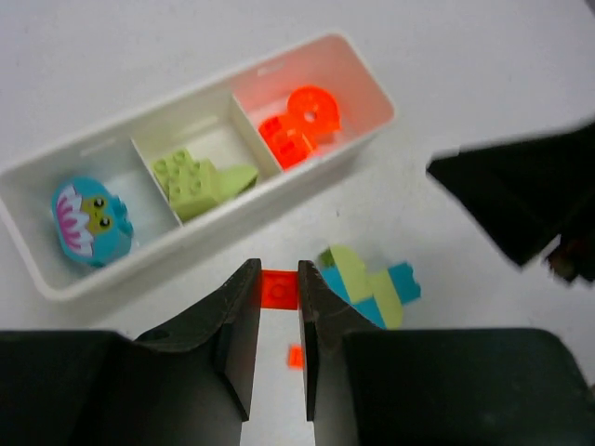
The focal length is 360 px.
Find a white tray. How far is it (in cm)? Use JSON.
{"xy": [350, 111], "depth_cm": 34.1}
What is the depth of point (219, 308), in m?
0.092
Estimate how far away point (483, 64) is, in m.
0.405
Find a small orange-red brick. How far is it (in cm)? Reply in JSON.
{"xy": [280, 287], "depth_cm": 15.0}
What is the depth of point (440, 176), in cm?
21.3
